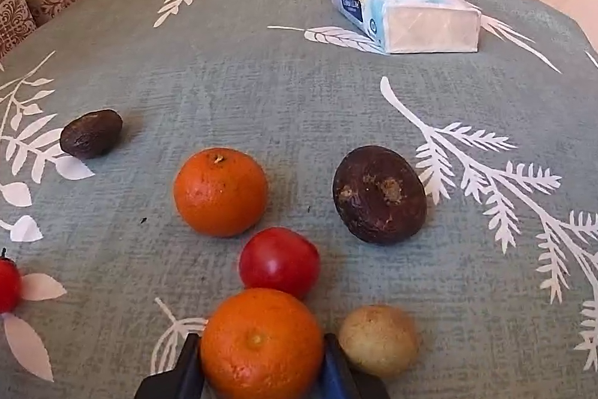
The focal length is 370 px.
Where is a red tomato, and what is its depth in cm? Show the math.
Position in the image: (279, 262)
Endpoints: (240, 252), (320, 269)
Span in the image = √((320 - 240)² + (269 - 252)²) = 82 px
True span ≈ 2.9 cm
Depth = focal length · true span / span in the image = 370 · 2.9 / 82 = 13.1 cm
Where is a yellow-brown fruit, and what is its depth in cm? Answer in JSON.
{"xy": [378, 340], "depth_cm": 10.4}
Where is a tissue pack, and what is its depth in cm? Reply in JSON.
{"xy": [406, 10], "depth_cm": 20.7}
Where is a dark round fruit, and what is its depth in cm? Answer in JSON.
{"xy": [379, 202], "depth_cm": 13.6}
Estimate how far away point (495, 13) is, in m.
0.282
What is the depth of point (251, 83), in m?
0.227
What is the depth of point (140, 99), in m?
0.237
